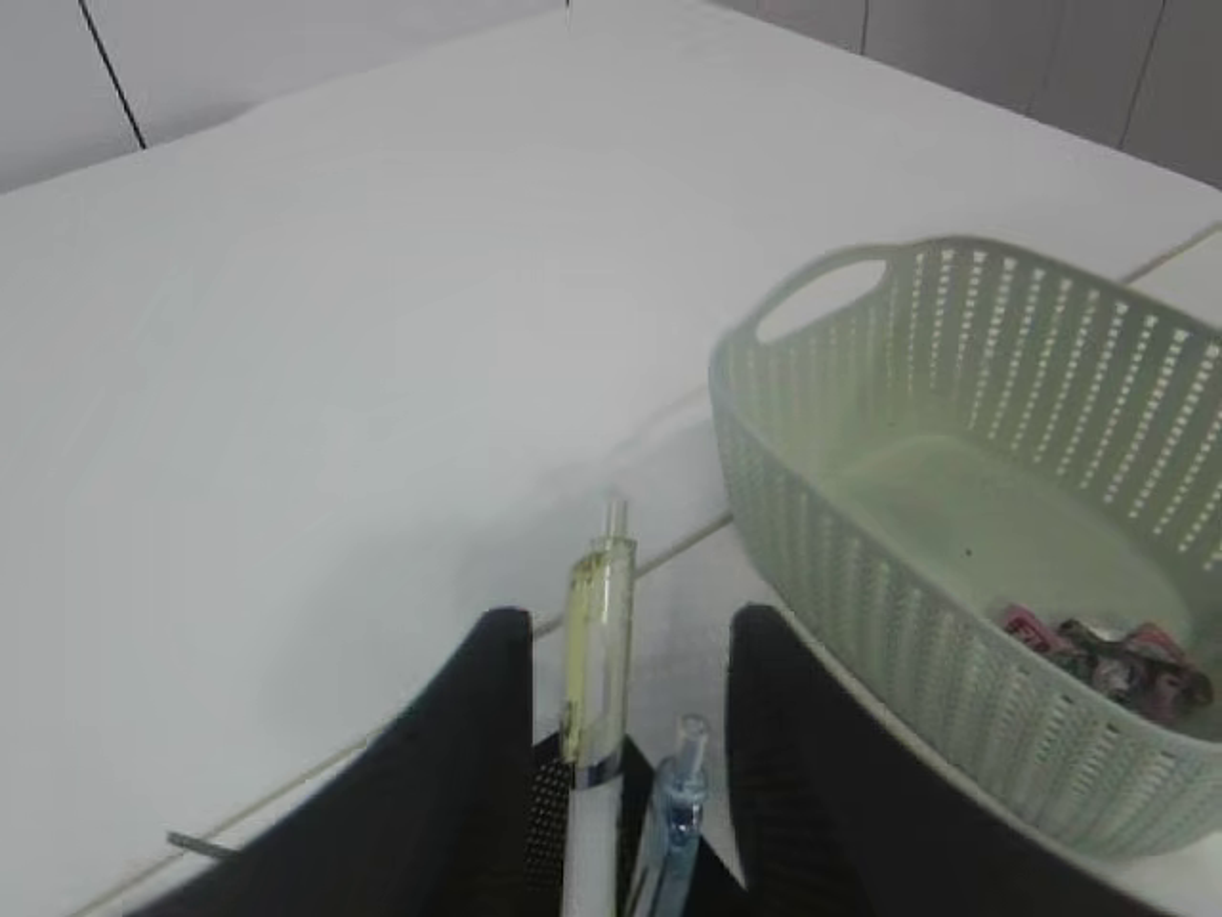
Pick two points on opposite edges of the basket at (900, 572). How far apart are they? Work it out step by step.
Real span ≈ 20.8 cm
Opposite edges: (966, 237), (966, 778)
Span in the image = 778 − 237 = 541 px
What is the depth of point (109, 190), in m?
0.68
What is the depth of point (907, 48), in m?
1.23
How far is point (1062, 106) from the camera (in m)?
1.49
